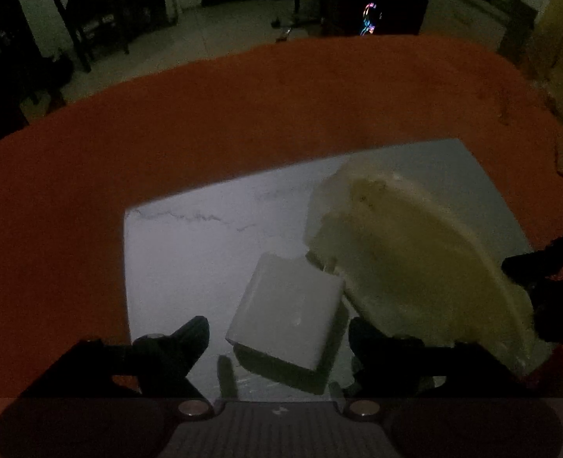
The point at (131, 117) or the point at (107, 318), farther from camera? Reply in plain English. It's the point at (131, 117).
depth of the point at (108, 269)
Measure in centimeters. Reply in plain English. Approximately 22.6 centimeters.
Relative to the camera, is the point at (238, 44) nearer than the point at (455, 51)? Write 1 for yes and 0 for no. 0
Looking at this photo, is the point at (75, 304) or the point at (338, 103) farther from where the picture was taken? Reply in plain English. The point at (338, 103) is the more distant one.
